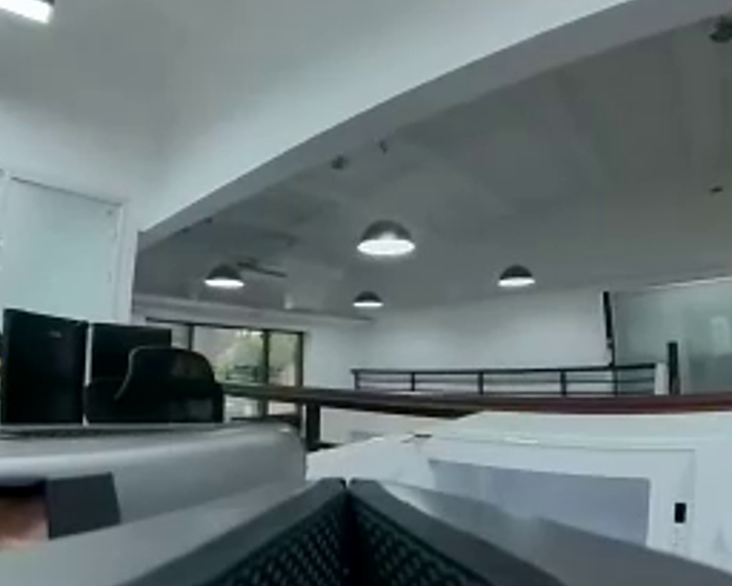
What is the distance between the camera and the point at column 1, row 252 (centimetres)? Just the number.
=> 249
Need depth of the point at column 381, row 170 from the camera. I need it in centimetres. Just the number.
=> 480
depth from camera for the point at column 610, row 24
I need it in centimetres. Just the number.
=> 116
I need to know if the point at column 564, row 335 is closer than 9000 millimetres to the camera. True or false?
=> True
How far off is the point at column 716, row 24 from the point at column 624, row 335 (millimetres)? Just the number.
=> 4677
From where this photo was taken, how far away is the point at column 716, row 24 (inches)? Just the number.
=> 74
